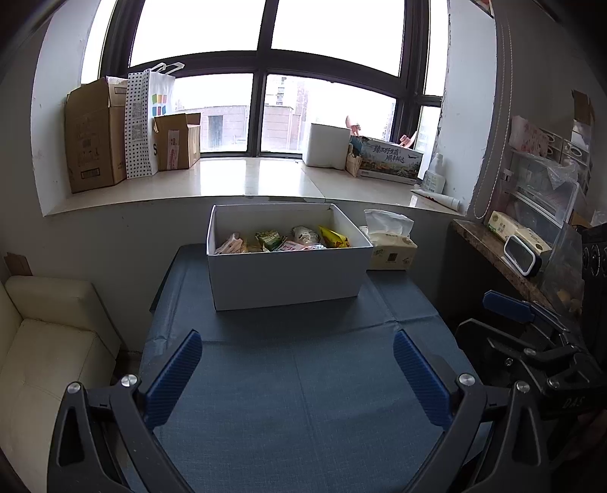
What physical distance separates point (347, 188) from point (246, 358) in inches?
22.05

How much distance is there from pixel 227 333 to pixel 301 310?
5.54 inches

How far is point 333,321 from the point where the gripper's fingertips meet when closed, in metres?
0.297

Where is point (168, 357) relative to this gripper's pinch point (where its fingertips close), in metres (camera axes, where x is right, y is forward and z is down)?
(-0.055, -0.049, 0.006)

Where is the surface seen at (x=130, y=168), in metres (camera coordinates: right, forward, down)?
(-0.601, 0.619, -0.337)

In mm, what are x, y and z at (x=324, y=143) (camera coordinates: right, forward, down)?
(97, 828, -470)

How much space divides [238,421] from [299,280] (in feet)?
0.822

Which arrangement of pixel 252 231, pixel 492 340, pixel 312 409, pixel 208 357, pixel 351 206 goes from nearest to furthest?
pixel 492 340, pixel 312 409, pixel 208 357, pixel 252 231, pixel 351 206

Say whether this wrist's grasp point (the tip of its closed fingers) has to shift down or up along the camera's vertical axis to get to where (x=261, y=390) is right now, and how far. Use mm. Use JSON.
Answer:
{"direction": "down", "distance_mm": 144}

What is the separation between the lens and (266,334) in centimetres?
37.3

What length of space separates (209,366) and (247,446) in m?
0.134

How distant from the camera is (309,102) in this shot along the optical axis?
35.37 inches

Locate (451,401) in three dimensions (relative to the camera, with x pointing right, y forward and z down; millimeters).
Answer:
(53, 58, 48)

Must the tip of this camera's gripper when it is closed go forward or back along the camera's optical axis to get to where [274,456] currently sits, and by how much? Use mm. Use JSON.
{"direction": "forward", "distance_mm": 80}

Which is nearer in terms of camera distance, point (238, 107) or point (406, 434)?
point (406, 434)

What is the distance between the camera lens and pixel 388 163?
84.4cm

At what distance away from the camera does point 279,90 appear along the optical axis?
33.04 inches

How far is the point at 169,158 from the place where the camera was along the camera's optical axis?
27.43 inches

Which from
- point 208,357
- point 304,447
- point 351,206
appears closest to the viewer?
point 304,447

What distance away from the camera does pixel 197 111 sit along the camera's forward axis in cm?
81.9

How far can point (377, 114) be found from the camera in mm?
968

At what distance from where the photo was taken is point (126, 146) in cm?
57.0

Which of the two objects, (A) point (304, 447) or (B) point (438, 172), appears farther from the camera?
(B) point (438, 172)

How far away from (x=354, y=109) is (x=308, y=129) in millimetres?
350

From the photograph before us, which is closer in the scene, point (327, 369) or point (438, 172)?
point (327, 369)

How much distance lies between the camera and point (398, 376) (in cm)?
32.2

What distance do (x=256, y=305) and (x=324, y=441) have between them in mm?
261
